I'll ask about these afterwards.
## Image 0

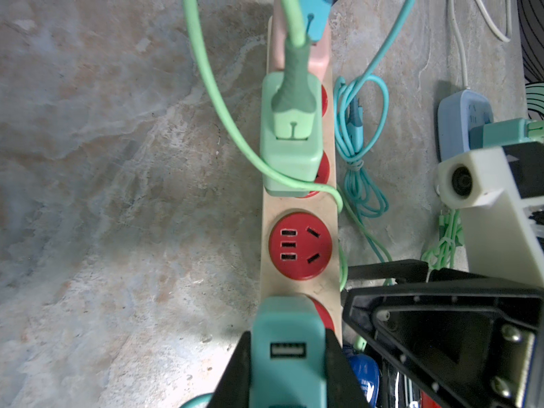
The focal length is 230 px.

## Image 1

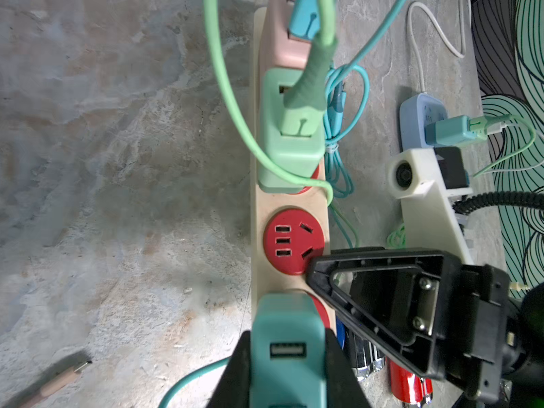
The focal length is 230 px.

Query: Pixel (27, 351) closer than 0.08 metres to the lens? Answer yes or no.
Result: no
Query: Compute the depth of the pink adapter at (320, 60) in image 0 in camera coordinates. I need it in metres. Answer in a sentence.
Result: It's roughly 0.13 metres from the lens.
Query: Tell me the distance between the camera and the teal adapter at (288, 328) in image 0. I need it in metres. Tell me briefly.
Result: Roughly 0.08 metres from the viewpoint.
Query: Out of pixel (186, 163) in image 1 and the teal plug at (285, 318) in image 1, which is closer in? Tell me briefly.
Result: Looks like the teal plug at (285, 318) in image 1.
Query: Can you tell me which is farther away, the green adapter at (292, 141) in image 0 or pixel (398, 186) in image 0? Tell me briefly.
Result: Pixel (398, 186) in image 0, by depth.
